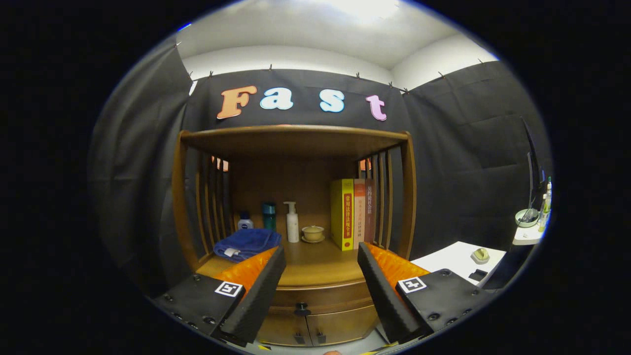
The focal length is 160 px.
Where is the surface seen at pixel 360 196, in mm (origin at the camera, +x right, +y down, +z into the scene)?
(135, 49, 536)

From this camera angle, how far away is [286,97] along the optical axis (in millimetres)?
975

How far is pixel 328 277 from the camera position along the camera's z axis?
35.4 centimetres

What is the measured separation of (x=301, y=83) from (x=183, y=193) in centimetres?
120.1

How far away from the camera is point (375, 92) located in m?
1.20

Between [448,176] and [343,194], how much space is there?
1.09 m

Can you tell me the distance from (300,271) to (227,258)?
0.738ft

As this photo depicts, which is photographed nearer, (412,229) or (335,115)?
(412,229)

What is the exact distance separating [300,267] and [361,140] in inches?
17.62

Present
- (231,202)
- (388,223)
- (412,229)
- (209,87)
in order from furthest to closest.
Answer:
1. (209,87)
2. (231,202)
3. (388,223)
4. (412,229)

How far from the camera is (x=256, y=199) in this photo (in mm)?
650

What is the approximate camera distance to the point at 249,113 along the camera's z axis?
0.91 meters

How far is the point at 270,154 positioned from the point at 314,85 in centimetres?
91.0

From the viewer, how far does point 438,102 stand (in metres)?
1.02

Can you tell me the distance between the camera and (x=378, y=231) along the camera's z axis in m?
0.53

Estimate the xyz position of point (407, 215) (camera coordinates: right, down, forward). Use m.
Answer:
(0.224, 0.093, 0.365)

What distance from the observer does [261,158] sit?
0.63 m

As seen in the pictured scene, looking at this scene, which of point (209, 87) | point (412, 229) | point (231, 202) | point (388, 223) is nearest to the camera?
point (412, 229)

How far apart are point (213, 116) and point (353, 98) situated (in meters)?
1.08

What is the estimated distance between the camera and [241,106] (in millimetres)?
901

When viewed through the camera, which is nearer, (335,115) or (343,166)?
(343,166)

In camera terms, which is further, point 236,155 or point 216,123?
point 216,123

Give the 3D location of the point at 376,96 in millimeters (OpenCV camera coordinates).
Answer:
(510, -900, 1191)
